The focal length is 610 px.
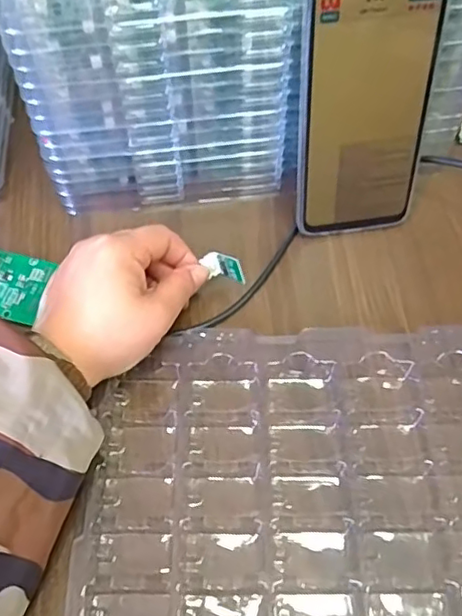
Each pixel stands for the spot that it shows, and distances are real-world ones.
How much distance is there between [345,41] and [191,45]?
8.7 centimetres

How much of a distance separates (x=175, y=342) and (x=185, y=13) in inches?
7.22

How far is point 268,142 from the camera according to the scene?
1.381 ft

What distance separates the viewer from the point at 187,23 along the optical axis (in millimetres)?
347

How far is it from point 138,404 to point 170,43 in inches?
8.13

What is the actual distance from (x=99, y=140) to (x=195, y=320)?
5.25 inches

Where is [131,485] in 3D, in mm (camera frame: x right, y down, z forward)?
(-54, 96, 320)

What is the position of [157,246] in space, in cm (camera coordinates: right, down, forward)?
(-4.3, -3.5, 35.5)

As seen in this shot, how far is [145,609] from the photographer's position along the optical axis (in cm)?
28.8

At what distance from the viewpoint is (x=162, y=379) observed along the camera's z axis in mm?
361

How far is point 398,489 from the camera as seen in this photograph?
0.323m

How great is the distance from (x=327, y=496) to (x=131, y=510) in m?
0.106

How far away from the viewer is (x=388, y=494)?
32.1 cm

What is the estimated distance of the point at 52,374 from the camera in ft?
0.926

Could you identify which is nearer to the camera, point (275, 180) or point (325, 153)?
point (325, 153)

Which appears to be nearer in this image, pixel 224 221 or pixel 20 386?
pixel 20 386

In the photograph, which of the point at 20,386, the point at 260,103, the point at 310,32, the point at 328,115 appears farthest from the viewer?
the point at 260,103

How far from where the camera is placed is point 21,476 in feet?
0.887

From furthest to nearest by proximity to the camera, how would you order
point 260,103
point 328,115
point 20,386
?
1. point 260,103
2. point 328,115
3. point 20,386

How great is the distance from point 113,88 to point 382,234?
19.8 cm

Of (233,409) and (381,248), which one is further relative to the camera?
(381,248)

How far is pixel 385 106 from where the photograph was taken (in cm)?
36.2

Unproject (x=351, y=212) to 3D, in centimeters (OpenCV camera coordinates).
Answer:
(7.9, -6.2, 40.6)
